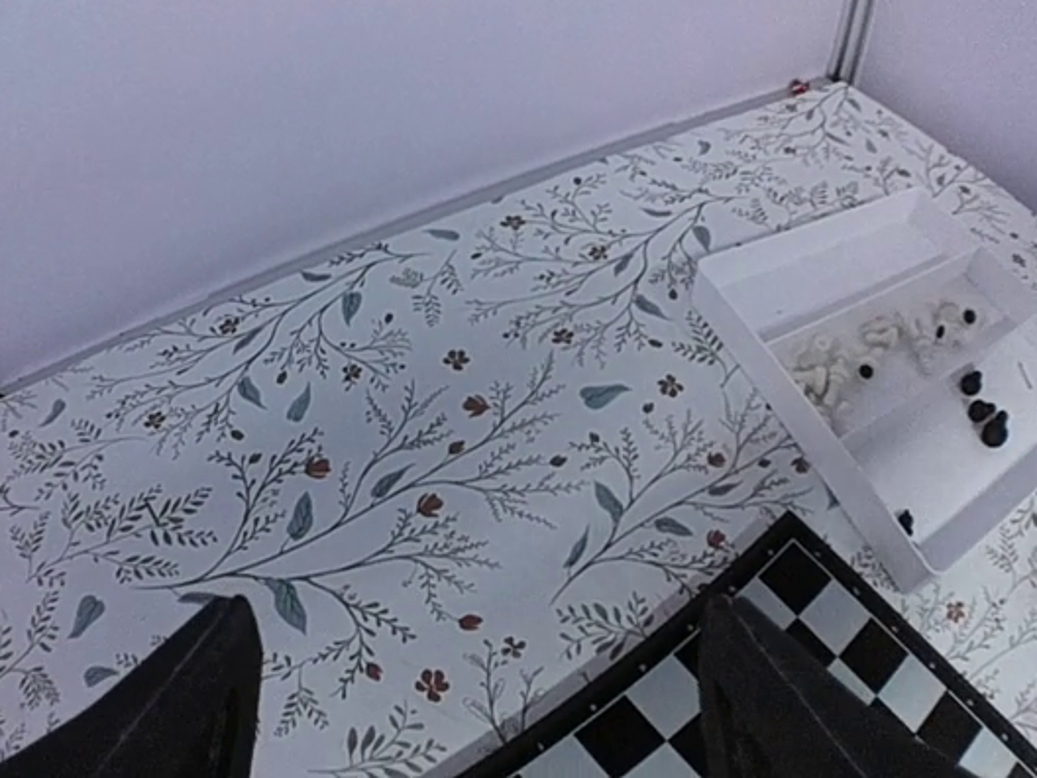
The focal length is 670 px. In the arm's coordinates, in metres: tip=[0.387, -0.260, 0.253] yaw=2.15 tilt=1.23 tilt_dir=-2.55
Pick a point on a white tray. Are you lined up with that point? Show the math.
White tray: pixel (904, 448)
Where the gripper would land if it went straight down: (494, 763)
Gap right in the image ~ 0.270 m
Gap up in the image ~ 0.162 m
Image right, in the arm's axes = (cos(yaw), sin(yaw)) = (cos(2.15), sin(2.15)) = (-0.547, 0.837)
Image up, in the arm's axes = (-sin(yaw), cos(yaw)) = (-0.837, -0.547)
Move = gap right * image right + gap up * image up = 0.270 * (-0.547, 0.837) + 0.162 * (-0.837, -0.547) = (-0.283, 0.137) m
New position = tip + move = (0.387, -0.260) + (-0.283, 0.137) = (0.104, -0.123) m
Distance to move = sqrt((-0.283)**2 + 0.137**2) = 0.314 m
Lined up (within 0.02 m)? 0.314 >= 0.02, so no
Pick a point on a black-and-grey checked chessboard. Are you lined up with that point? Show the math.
Black-and-grey checked chessboard: pixel (633, 723)
Where the gripper would land if it went straight down: (494, 763)
Gap right in the image ~ 0.065 m
Gap up in the image ~ 0.016 m
Image right, in the arm's axes = (cos(yaw), sin(yaw)) = (cos(2.15), sin(2.15)) = (-0.547, 0.837)
Image up, in the arm's axes = (-sin(yaw), cos(yaw)) = (-0.837, -0.547)
Move = gap right * image right + gap up * image up = 0.065 * (-0.547, 0.837) + 0.016 * (-0.837, -0.547) = (-0.049, 0.046) m
New position = tip + move = (0.387, -0.260) + (-0.049, 0.046) = (0.338, -0.214) m
Distance to move = sqrt((-0.049)**2 + 0.046**2) = 0.067 m
Lined up (within 0.02 m)? 0.067 >= 0.02, so no
